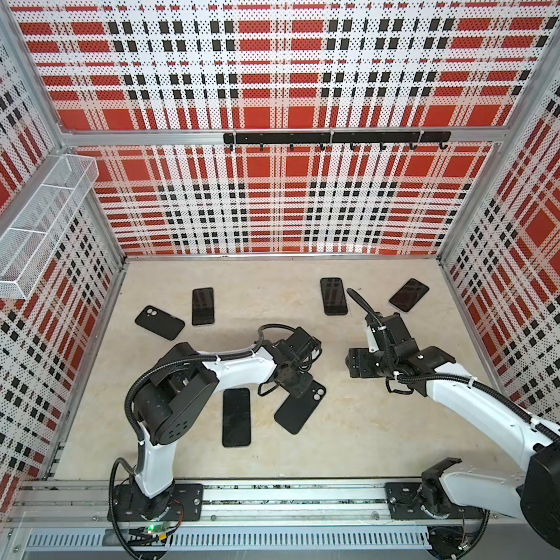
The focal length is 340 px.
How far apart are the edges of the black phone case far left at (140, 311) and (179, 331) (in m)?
0.15
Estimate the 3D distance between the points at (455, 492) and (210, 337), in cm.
69.4
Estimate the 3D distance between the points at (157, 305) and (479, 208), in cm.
106.7
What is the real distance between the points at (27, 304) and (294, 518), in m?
0.78
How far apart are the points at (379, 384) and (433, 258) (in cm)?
57.9
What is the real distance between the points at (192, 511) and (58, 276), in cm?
67.9
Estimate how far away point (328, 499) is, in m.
0.76
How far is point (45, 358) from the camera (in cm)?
86.6
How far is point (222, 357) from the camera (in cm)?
57.2
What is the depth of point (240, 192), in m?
1.08
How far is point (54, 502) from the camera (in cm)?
76.3
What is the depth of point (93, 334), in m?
1.09
